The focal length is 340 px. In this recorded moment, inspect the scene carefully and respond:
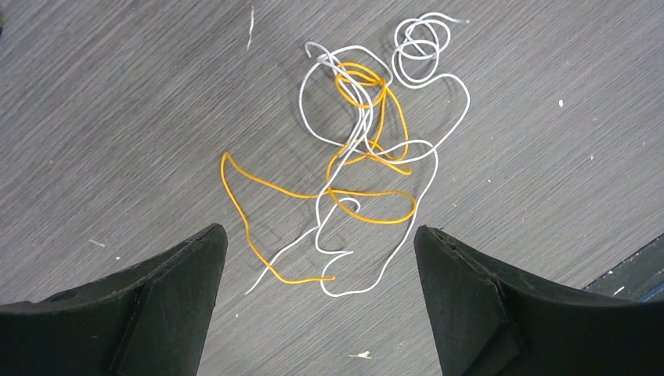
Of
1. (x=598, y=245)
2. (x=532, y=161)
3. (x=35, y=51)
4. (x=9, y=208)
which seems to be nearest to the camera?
(x=35, y=51)

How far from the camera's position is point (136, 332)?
0.076 meters

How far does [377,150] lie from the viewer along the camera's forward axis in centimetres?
25.6

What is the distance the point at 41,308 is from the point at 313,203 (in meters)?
0.206

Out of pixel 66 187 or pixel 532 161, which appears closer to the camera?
pixel 66 187

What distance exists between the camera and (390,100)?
0.801 ft

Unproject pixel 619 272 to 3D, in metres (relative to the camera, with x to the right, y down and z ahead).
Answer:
(0.292, 0.085, 0.339)

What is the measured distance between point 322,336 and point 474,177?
0.193m

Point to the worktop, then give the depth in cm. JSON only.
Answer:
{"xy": [118, 117], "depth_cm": 21.8}

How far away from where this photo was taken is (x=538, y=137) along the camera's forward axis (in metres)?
0.273

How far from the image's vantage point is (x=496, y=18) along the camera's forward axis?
236 mm

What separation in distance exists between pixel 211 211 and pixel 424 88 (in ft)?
0.590

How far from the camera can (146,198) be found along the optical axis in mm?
239

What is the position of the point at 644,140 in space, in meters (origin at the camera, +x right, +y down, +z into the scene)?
(0.272, -0.042, 0.291)

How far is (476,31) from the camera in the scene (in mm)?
236

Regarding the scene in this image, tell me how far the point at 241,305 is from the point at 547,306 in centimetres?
25.9

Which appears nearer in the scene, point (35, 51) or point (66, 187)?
point (35, 51)

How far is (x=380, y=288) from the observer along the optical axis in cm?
29.9
